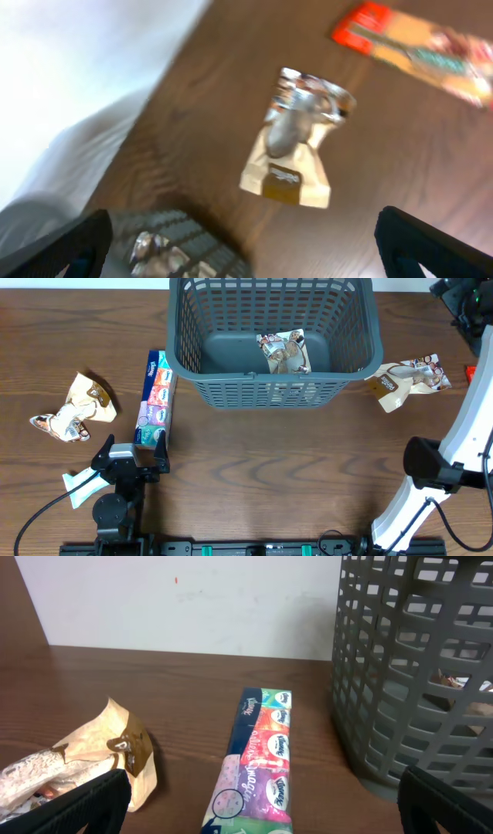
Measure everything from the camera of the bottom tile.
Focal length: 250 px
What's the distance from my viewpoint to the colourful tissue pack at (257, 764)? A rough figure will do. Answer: 10 inches
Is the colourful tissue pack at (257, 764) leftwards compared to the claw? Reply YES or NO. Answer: NO
